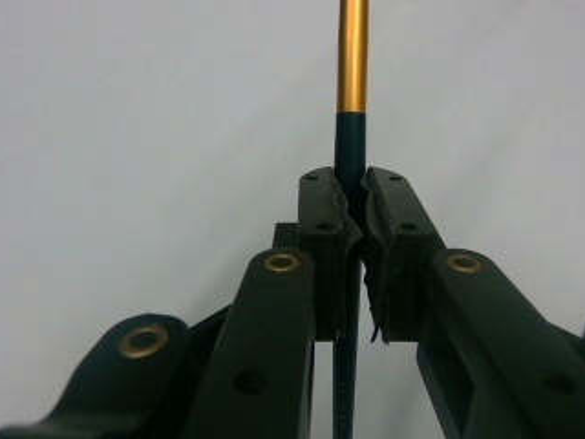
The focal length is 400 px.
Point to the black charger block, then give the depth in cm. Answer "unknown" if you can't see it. unknown
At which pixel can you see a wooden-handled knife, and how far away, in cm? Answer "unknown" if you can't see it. unknown
need distance the thin brush seen at <351, 90> to the surface at <214, 112>
(Unit: cm)
Answer "unknown" if you can't see it. 13.4 centimetres
